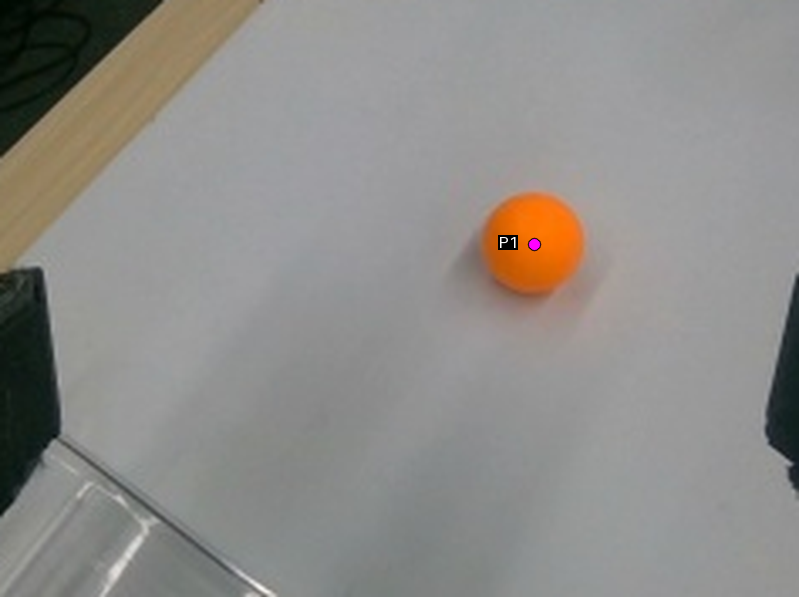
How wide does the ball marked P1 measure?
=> 1.6 inches.
